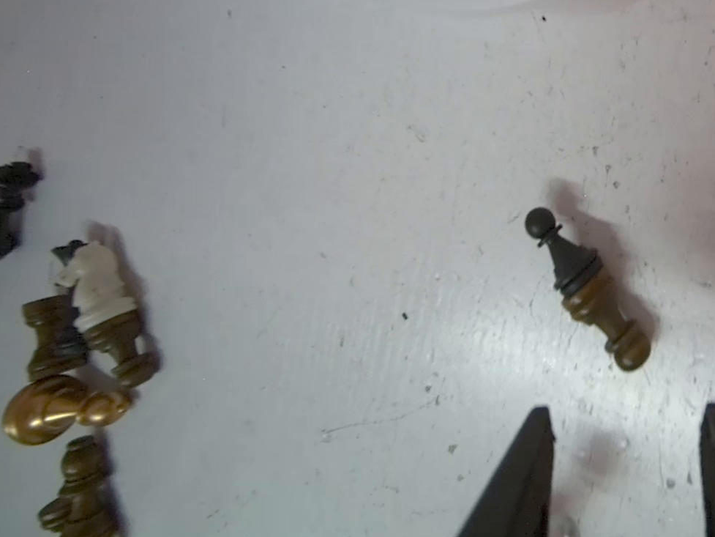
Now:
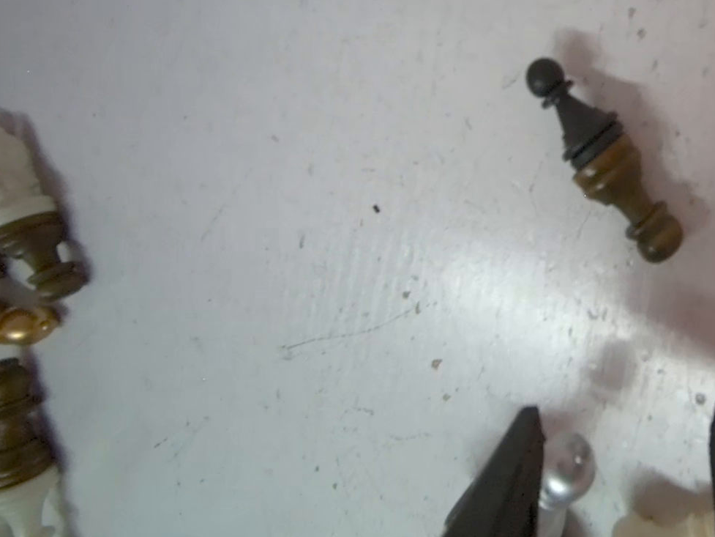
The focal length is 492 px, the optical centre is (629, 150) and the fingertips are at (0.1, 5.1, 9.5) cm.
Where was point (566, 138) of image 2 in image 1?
[557, 271]
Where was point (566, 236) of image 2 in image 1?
[559, 343]
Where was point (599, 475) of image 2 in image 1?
out of view
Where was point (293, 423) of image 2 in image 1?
[329, 498]
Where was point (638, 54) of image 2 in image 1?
[613, 200]
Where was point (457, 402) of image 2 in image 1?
[469, 483]
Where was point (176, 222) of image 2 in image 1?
[238, 321]
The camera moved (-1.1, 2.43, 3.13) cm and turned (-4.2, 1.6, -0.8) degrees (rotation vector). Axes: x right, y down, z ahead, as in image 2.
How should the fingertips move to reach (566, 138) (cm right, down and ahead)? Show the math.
Match in image 1: (557, 271)
Lens distortion: small, but non-square pixels can throw off triangulation
Depth: about 11.1 cm
Right of the camera = (x - centre x) * depth / focal length = (566 - 629) * 11.1 / 492 = -1.4 cm
Down from the camera = (y - centre y) * depth / focal length = (138 - 150) * 11.1 / 492 = -0.3 cm
From the fingertips = (right, down, depth) - fingertips = (-1.4, -0.3, 11.1) - (0.1, 5.1, 9.5) = (-1.5, -5.4, 1.6) cm
Is that point where the fingertips would close? no
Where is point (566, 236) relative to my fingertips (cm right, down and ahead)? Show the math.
Match in image 1: (559, 343)
Lens distortion: small, but non-square pixels can throw off triangulation
Depth: about 12.8 cm
Right of the camera = (x - centre x) * depth / focal length = (566 - 629) * 12.8 / 492 = -1.6 cm
Down from the camera = (y - centre y) * depth / focal length = (236 - 150) * 12.8 / 492 = 2.2 cm
From the fingertips = (right, down, depth) - fingertips = (-1.6, 2.2, 12.8) - (0.1, 5.1, 9.5) = (-1.7, -2.9, 3.3) cm
Is that point where the fingertips would close? no
